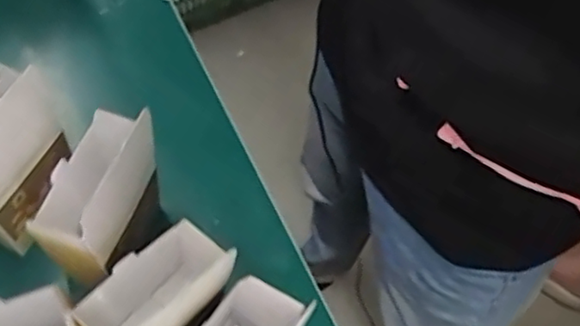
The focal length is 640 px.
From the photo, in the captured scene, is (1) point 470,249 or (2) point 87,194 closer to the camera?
(2) point 87,194

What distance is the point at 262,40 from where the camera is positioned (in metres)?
1.739

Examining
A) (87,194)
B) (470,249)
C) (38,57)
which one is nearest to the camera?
(87,194)

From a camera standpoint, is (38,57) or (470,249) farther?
(38,57)

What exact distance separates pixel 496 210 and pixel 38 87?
1.386ft

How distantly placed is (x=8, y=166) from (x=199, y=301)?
22.1 centimetres

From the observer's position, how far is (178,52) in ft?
2.933

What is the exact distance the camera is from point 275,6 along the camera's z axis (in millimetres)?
1785

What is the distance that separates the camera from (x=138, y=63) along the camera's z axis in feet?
2.850

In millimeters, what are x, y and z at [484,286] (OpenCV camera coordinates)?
(194, 126, 659)

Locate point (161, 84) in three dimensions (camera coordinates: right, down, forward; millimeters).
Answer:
(-181, -109, 880)

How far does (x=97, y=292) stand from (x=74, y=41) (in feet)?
1.428

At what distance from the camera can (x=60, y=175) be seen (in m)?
0.561

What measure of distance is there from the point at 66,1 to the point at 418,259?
570mm

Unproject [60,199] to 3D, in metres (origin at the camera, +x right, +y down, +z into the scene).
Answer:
(-0.208, 0.033, 0.556)

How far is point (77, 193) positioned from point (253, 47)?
120.8 cm

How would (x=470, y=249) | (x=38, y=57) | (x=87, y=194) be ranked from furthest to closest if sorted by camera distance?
(x=38, y=57), (x=470, y=249), (x=87, y=194)

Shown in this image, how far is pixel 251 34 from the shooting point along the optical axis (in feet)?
5.721

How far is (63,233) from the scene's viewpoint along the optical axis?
551 mm

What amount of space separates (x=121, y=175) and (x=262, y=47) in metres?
1.255

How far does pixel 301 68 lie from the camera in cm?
175.0

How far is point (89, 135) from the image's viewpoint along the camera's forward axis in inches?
22.89
